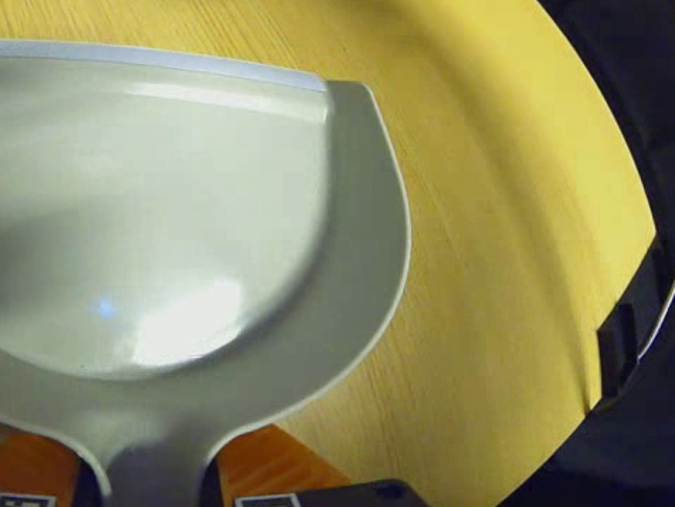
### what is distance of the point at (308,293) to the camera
Depth: 165 millimetres.

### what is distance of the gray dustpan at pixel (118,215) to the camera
Depth: 136 millimetres.

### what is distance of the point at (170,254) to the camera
Depth: 145 millimetres.

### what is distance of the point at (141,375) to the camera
Depth: 131 millimetres.

